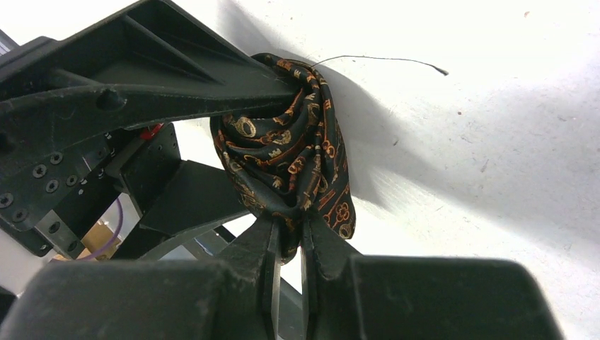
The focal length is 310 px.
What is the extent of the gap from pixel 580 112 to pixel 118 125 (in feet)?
0.522

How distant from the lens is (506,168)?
12.2 centimetres

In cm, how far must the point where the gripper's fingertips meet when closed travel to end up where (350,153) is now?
4.7

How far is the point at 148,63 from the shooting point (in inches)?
5.20

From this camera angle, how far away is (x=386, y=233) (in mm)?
187

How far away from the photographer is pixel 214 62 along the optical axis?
0.465 ft

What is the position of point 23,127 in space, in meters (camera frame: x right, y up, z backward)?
(-0.083, 0.013, -0.092)

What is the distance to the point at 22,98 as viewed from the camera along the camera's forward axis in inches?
3.54

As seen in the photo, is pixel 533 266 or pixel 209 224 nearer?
pixel 533 266

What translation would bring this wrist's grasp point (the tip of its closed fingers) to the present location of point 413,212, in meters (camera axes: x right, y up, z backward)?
(0.065, -0.005, -0.015)

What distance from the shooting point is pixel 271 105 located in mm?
143

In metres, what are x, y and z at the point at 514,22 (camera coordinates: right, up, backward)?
(0.069, 0.047, -0.097)

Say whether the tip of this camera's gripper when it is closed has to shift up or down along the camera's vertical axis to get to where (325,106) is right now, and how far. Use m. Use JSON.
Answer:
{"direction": "up", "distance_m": 0.047}

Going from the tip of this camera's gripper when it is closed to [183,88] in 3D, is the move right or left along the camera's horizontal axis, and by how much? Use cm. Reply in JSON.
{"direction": "left", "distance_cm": 4.4}

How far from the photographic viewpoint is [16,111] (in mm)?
89

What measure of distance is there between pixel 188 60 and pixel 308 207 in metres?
0.081

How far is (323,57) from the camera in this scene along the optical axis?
0.147m

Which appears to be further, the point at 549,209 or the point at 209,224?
the point at 209,224

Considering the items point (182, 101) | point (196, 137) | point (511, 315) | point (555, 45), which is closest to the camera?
point (511, 315)

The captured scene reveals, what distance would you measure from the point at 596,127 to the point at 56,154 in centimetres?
19.9

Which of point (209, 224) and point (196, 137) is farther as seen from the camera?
point (196, 137)

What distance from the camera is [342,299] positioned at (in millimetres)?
41

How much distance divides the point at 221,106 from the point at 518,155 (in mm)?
120

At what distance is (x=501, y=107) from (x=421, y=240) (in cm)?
8.8

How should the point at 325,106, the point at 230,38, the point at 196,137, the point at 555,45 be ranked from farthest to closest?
the point at 196,137 > the point at 230,38 > the point at 325,106 > the point at 555,45

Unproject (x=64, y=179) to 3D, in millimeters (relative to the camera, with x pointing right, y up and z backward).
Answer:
(-102, -4, -132)

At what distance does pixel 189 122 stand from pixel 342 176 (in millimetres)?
162
